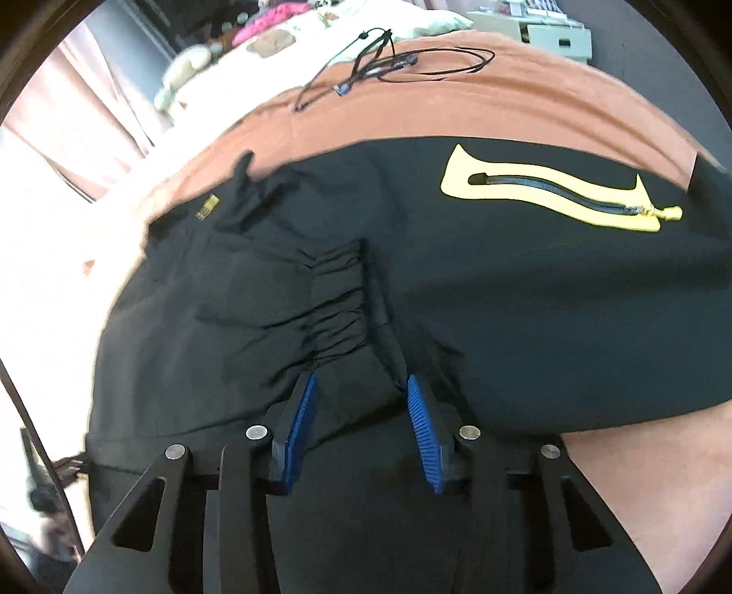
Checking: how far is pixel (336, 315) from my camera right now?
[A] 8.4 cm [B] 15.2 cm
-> B
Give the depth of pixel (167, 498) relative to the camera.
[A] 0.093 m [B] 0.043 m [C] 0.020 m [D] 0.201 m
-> B
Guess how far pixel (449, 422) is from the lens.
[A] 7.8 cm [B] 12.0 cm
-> A
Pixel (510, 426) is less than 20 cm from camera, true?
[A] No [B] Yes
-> B
